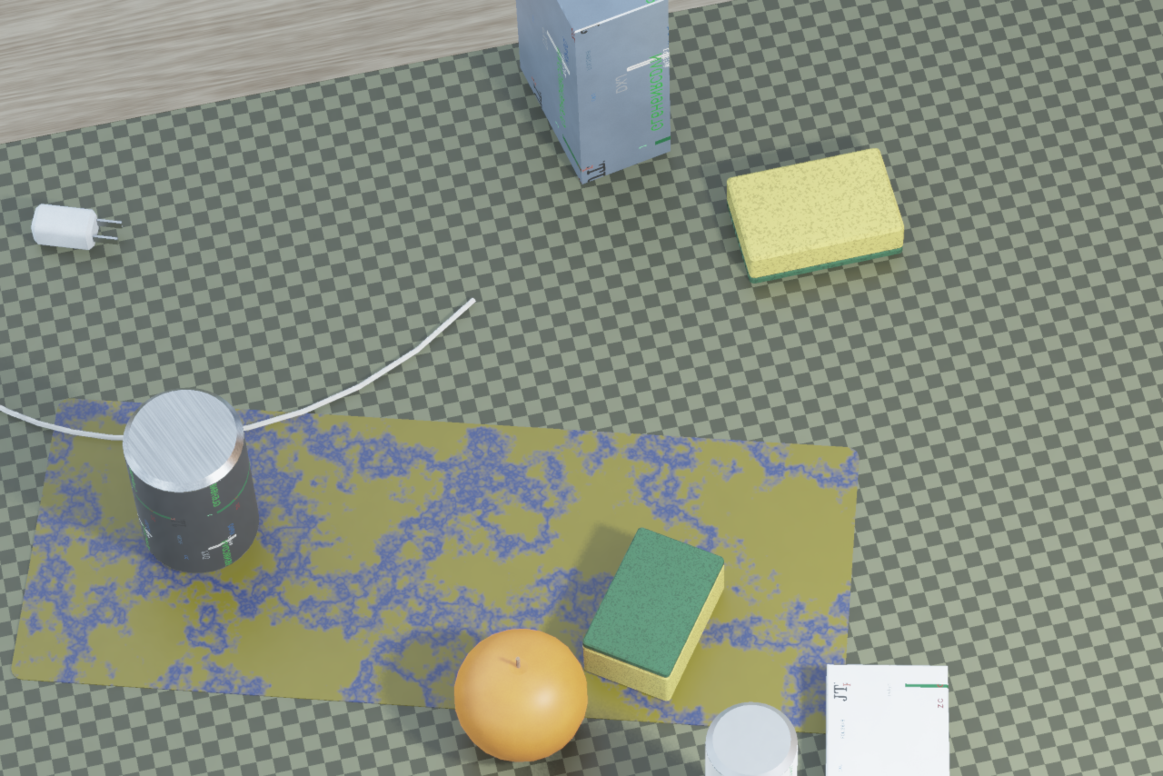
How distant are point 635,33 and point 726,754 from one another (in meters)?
0.505

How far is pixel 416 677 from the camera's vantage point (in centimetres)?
269.2

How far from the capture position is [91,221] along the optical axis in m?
2.851

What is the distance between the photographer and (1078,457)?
9.061 ft

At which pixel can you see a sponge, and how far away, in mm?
(653,613), 2668 mm

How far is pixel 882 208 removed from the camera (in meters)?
2.828

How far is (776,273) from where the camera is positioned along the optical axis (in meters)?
2.830

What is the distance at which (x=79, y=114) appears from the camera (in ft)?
13.001

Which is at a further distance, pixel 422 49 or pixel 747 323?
pixel 422 49

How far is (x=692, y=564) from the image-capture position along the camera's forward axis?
2685 millimetres

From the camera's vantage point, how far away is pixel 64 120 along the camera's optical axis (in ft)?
12.990

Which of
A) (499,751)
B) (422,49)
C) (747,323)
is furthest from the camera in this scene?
(422,49)

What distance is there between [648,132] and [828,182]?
4.85 inches

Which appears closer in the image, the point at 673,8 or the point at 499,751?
the point at 499,751

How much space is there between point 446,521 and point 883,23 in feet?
1.568

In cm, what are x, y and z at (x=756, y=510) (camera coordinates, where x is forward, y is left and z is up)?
(274.7, -11.0, -7.7)

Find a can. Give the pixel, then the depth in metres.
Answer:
(191, 480), 2.642 metres

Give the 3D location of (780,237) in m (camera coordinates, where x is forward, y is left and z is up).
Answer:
(2.819, -0.128, 0.097)

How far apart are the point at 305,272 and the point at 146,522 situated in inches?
9.30
